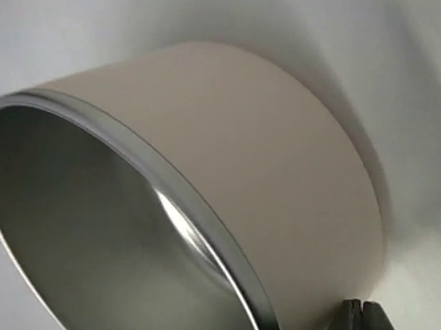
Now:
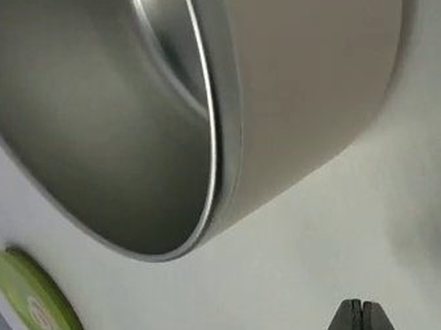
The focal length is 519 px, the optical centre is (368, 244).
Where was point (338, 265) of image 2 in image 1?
hidden
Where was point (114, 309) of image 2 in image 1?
out of view
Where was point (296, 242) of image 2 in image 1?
hidden
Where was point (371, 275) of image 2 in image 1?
hidden
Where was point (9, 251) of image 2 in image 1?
out of view
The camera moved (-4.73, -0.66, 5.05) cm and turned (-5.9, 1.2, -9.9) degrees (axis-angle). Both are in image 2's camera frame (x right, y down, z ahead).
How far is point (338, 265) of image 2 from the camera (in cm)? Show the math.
Match in image 1: hidden, so can't triangulate
Depth by eye ≈ 19.0 cm
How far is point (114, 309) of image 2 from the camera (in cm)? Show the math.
Match in image 1: out of view, so can't triangulate
Depth by eye ≈ 36.8 cm
